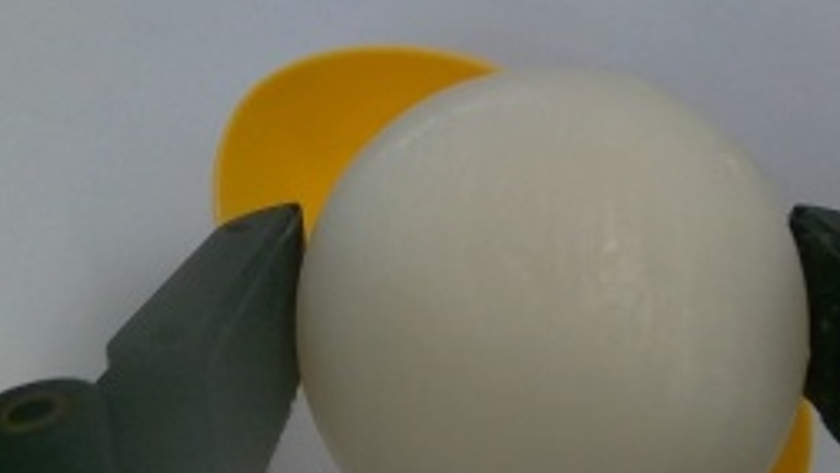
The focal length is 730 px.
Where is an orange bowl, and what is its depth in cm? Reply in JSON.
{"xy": [315, 121], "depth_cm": 16.0}
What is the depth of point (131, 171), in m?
0.216
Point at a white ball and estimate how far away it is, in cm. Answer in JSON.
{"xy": [551, 341], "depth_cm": 7.4}
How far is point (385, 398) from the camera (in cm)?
7.8
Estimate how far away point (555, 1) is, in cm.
21.9
